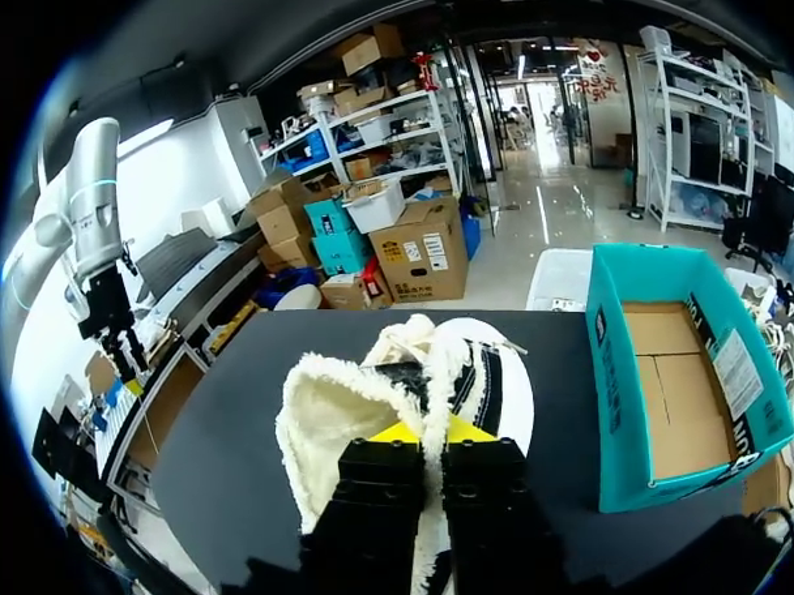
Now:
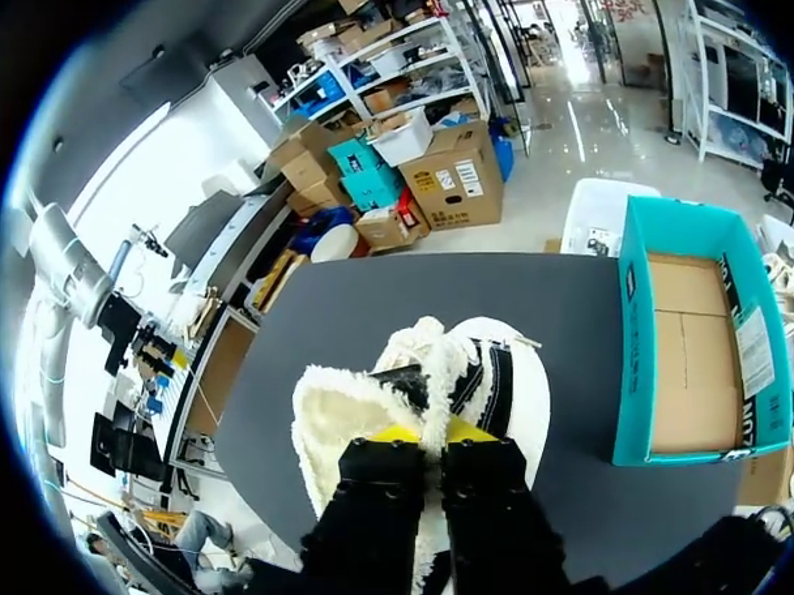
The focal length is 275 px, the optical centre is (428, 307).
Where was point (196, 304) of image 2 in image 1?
[155, 332]
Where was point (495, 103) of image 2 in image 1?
[468, 182]
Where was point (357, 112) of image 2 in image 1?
[336, 177]
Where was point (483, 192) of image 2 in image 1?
[448, 266]
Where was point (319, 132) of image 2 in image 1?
[299, 188]
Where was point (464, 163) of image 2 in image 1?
[432, 236]
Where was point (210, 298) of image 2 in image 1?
[169, 329]
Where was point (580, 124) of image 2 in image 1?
[546, 207]
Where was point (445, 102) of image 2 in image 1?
[421, 178]
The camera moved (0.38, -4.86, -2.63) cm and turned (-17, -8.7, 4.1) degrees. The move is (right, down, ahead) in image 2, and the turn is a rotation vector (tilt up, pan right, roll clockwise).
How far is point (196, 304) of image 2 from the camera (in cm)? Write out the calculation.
In image 1: (155, 332)
Lens distortion: too large to triangulate
Depth ~ 112.4 cm
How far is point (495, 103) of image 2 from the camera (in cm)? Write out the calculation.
In image 1: (468, 182)
Lens distortion: too large to triangulate
Depth ~ 193.7 cm
